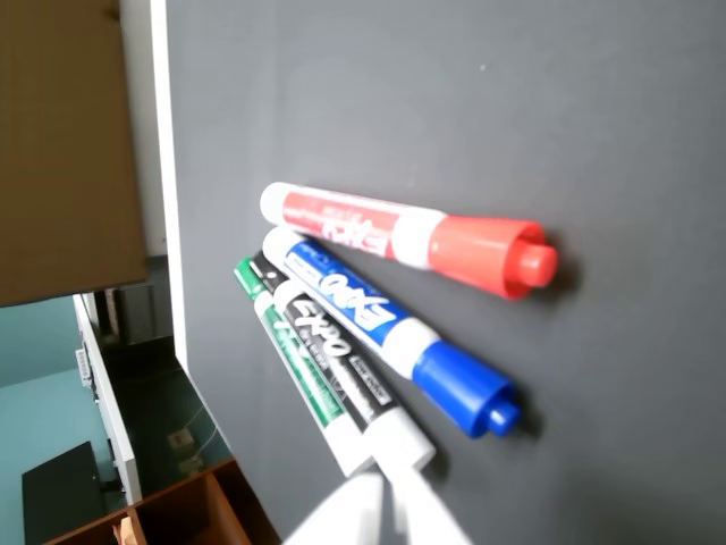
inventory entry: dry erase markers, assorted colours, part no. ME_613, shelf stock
The green marker at (289, 357) closer than 7 centimeters to the lens? no
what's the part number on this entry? ME_613
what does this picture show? it shows four expo markers in different colours lying on a dark grey surface near the tips of a gripper.
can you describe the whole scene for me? four expo markers, in red, blue, black and green, are lying close together on a dark grey surface, with pale gripper tips reaching in at the bottom edge. off to the left there's a brown cardboard-looking panel, a light teal wall, a dark screen-like shape and some brown wooden compartments. the view is tilted and a bit blurry.
what is distance between the green marker at (289, 357) and the point at (581, 345)
Measure in cm. A rough figure will do. 11 centimeters
How far from the camera would you say the point at (644, 496) is? Measure in cm. A rough figure will do. 8 centimeters
